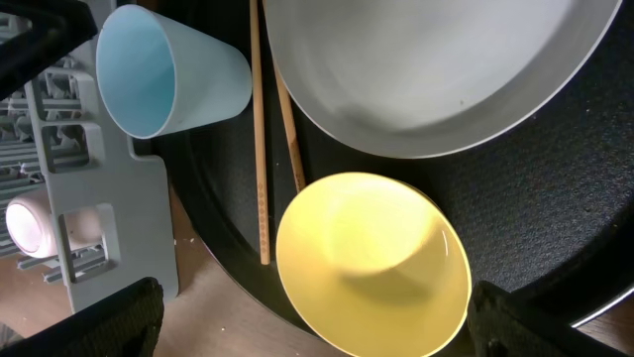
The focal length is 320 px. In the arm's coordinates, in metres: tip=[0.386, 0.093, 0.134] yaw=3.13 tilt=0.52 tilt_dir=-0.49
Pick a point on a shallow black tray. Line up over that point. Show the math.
Shallow black tray: at (531, 192)
Spot straight below the gripper: (406, 196)
Gap right in the picture ≈ 0.069 m
Gap up in the picture ≈ 0.010 m
Picture right, in the arm's axes = (cos(yaw), sin(yaw)) = (cos(3.13), sin(3.13)) = (-1.000, 0.012)
Picture up, in the arm's axes = (-sin(yaw), cos(yaw)) = (-0.012, -1.000)
Move = gap right × picture right + gap up × picture up = 0.069 × (-1.000, 0.012) + 0.010 × (-0.012, -1.000) = (-0.069, -0.009) m
Target = tip + move = (0.386, 0.093) + (-0.069, -0.009) = (0.317, 0.084) m
Length of the move = √((-0.069)² + (-0.009)²) = 0.070 m
Already lined up (within 0.02 m)? 0.070 ≥ 0.02, so no
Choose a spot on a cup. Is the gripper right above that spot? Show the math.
Cup: at (161, 87)
Spot straight below the gripper: (406, 196)
Gap right in the picture ≈ -0.171 m
Gap up in the picture ≈ 0.070 m
Picture right, in the arm's axes = (cos(yaw), sin(yaw)) = (cos(3.13), sin(3.13)) = (-1.000, 0.012)
Picture up, in the arm's axes = (-sin(yaw), cos(yaw)) = (-0.012, -1.000)
Move = gap right × picture right + gap up × picture up = -0.171 × (-1.000, 0.012) + 0.070 × (-0.012, -1.000) = (0.170, -0.072) m
Target = tip + move = (0.386, 0.093) + (0.170, -0.072) = (0.556, 0.021) m
Length of the move = √(0.170² + (-0.072)²) = 0.185 m
Lined up (within 0.02 m)? 0.185 ≥ 0.02, so no
